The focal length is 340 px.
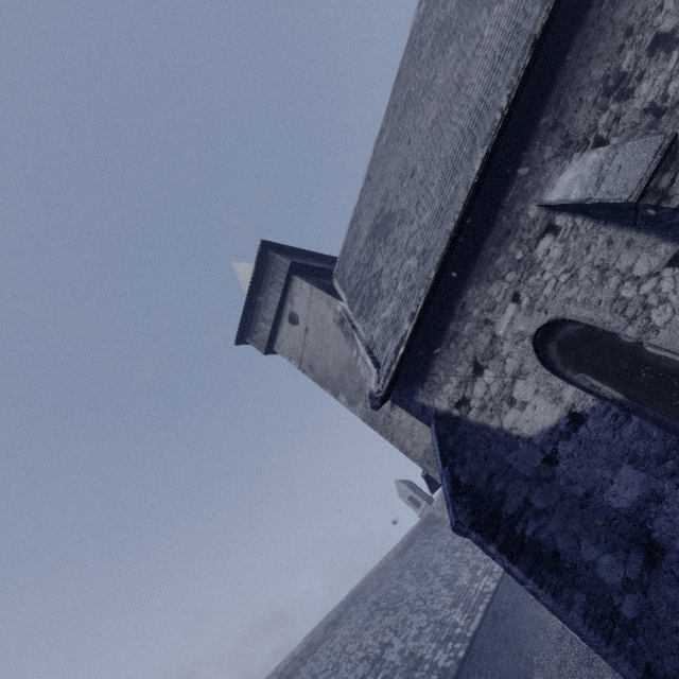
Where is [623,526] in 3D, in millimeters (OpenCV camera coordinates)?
(3918, 2585, 4688)

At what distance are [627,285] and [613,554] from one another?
11.8 ft

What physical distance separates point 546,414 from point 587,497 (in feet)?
4.09

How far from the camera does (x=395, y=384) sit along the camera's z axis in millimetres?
6887

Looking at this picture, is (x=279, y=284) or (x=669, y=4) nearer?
(x=669, y=4)

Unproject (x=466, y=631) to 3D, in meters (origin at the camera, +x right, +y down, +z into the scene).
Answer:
(5.95, 13.73, 15.95)

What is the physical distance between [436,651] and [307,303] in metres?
16.7

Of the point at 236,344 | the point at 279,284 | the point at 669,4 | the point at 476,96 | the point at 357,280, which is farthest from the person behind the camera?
the point at 236,344

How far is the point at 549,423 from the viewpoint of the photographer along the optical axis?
520cm

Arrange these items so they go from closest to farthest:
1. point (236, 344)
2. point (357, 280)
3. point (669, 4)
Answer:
point (669, 4) < point (357, 280) < point (236, 344)

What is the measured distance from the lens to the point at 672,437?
4.33 m

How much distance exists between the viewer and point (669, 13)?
415 cm

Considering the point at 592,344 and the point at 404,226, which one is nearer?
the point at 592,344

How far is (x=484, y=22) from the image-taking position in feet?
21.0

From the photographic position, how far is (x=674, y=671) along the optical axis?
3.77m

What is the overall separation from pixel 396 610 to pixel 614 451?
1991 centimetres

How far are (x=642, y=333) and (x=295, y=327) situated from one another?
976 cm

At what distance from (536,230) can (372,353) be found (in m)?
4.02

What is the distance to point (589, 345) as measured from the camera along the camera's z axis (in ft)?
16.7

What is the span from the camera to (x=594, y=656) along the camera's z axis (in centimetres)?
1065

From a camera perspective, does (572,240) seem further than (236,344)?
No

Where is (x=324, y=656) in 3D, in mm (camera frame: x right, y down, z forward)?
(-798, 16426, 17609)

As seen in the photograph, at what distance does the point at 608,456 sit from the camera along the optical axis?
475cm
